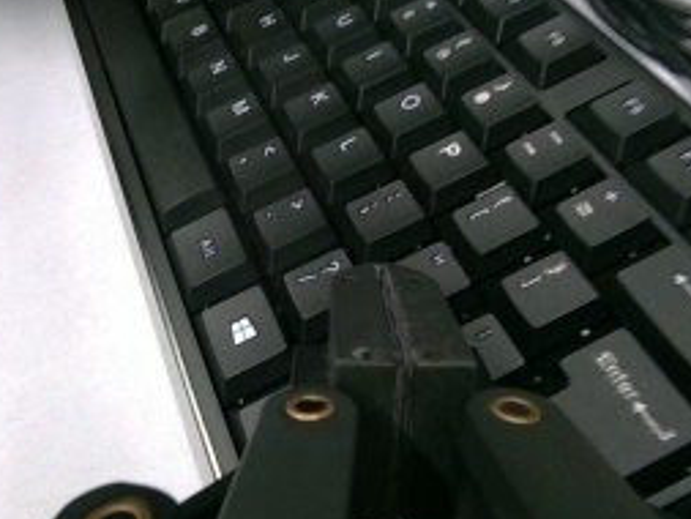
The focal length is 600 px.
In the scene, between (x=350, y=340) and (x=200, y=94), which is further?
(x=200, y=94)

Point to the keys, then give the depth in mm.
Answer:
[397,91], 154 mm

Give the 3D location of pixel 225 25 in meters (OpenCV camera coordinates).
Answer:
(-0.037, -0.072, 0.182)

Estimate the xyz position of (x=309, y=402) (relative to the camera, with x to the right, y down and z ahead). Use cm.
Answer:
(-0.4, 1.7, 6.9)

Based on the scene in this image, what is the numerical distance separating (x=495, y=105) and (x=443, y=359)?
0.088 meters

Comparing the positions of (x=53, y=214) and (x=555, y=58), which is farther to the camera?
(x=53, y=214)

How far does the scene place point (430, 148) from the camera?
0.455 feet

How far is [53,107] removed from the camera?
199mm

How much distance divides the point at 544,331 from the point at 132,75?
0.450 feet

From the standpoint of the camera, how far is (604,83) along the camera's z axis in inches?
5.66

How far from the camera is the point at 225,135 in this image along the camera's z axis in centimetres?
15.3

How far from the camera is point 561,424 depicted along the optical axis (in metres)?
0.066

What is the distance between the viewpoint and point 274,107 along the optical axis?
6.28 inches

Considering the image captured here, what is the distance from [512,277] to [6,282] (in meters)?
0.136

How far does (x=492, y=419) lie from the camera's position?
0.066m

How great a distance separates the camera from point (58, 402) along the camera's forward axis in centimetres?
14.1

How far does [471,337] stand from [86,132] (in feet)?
0.472

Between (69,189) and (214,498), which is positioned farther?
(69,189)
